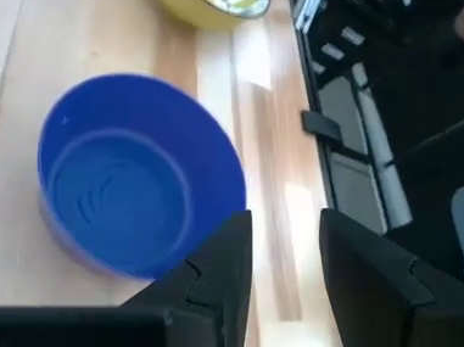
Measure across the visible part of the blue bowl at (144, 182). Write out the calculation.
Real span ≈ 11.7 cm
Opposite edges: (56, 234), (204, 109)
Span in pixels = sqrt((204 - 56)^2 + (234 - 109)^2) = 194 px
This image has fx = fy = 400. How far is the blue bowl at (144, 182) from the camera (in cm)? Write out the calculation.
Depth = focal length * real span / span in pixels = 400 * 11.7 / 194 = 24.1 cm
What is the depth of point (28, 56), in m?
0.251
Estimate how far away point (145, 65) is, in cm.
31.1
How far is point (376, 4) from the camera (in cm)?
67.2
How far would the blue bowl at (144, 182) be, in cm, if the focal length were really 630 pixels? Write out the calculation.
Depth = focal length * real span / span in pixels = 630 * 11.7 / 194 = 38.0 cm
